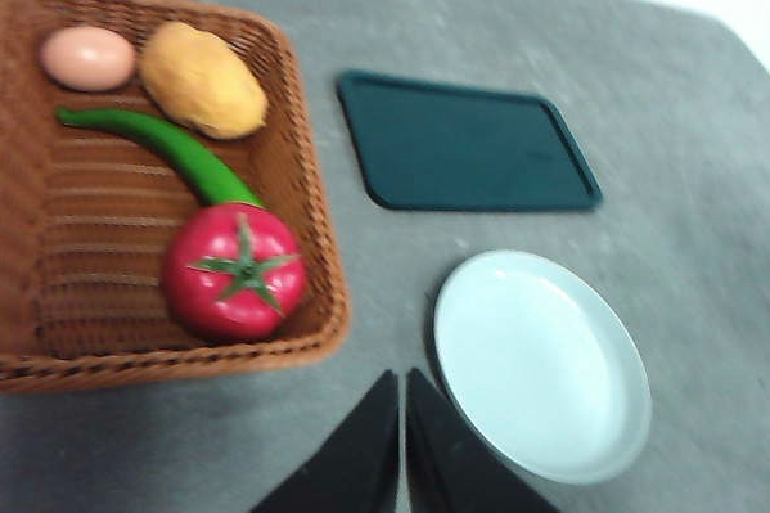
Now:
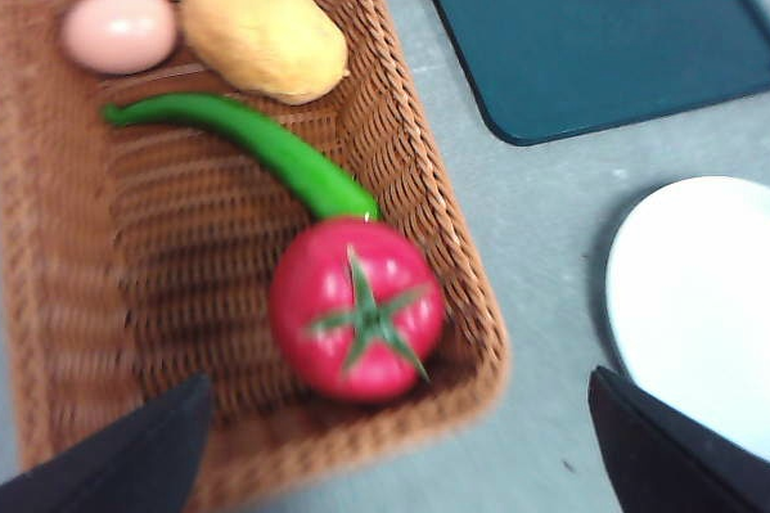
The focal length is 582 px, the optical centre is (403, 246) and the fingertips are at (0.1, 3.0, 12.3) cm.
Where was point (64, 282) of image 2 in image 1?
out of view
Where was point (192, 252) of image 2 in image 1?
[106, 227]
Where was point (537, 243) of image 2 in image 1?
[390, 278]
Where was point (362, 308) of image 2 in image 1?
[241, 262]
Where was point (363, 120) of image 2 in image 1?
[269, 159]
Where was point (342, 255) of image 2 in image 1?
[232, 225]
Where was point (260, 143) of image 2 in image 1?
[181, 152]
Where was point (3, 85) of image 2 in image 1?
out of view
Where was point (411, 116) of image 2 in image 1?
[307, 156]
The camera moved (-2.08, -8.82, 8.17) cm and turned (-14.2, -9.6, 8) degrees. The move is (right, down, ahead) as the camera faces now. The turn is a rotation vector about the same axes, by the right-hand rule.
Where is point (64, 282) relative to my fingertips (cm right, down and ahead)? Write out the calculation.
Same point in image 1: out of view, so can't triangulate
Depth ≈ 25.5 cm
Right of the camera ≈ -14.7 cm
Down from the camera ≈ 1.6 cm
From the fingertips = (right, down, depth) - fingertips = (-14.7, 1.6, 25.5) - (0.1, 3.0, 12.3) = (-14.8, -1.4, 13.2) cm
Would the fingertips close on that exact spot? no
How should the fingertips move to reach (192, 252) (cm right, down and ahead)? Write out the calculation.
Same point in image 1: (106, 227)
Lens distortion: small
With the camera's turn undone = (106, 227) rotated by (14.2, 9.6, -8) degrees = (204, 119)
Disparity in y = 119 - 252 = -133 px
Pixels from centre = 119 - 246 = -127 px
Depth = (focal length × move down - pixels from centre × move ahead) / disparity = (582 × (-8.82) - (-127) × 8.17) / (-133) = (-5133.24 - (-1037.59)) / (-133) = -4095.65 / (-133) = 30.8 cm
Right of the camera = (x - centre x) × depth / focal length = (192 - 403) × 30.8 / 582 = -11.2 cm
Down from the camera = (y - centre y) × depth / focal length = (252 - 246) × 30.8 / 582 = 0.3 cm
From the fingertips = (right, down, depth) - fingertips = (-11.2, 0.3, 30.8) - (0.1, 3.0, 12.3) = (-11.3, -2.7, 18.5) cm
Would the fingertips close on that exact spot? no
